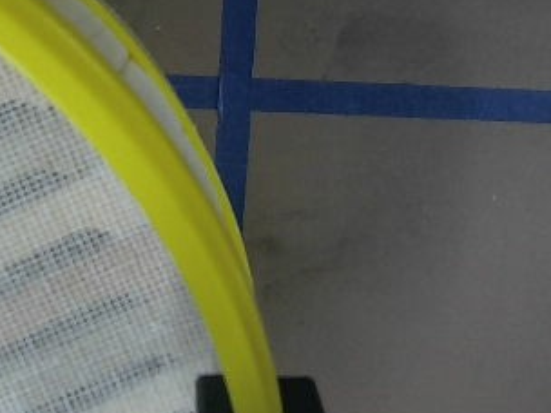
the point at (363, 111) range from camera	25.0 centimeters
depth at the point at (541, 40)	25.0 centimeters
the point at (49, 403) vs the point at (176, 154) nearer	The point at (176, 154)
estimated 3D distance, the point at (49, 403) to the point at (493, 86)	15.8 centimeters
